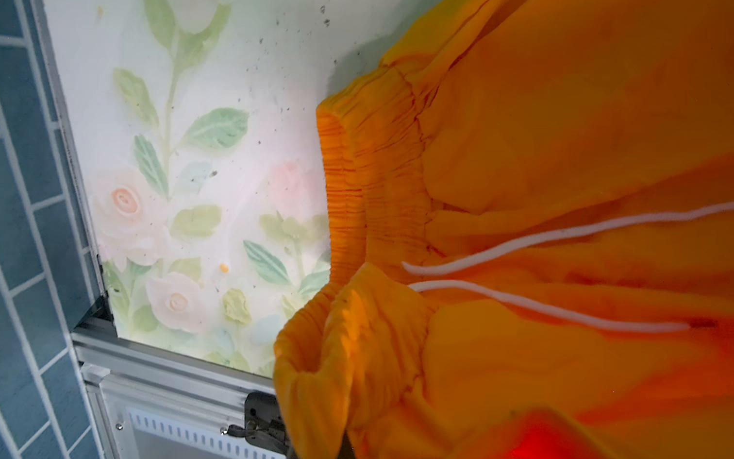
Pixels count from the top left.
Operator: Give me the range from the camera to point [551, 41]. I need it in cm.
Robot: 18.7 cm.
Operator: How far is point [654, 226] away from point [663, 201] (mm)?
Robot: 13 mm.
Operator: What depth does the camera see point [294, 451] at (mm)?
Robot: 75 mm.
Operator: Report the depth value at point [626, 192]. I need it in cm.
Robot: 19.6 cm.
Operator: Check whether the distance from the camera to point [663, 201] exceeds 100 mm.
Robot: Yes.
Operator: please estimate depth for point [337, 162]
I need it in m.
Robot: 0.203 m.
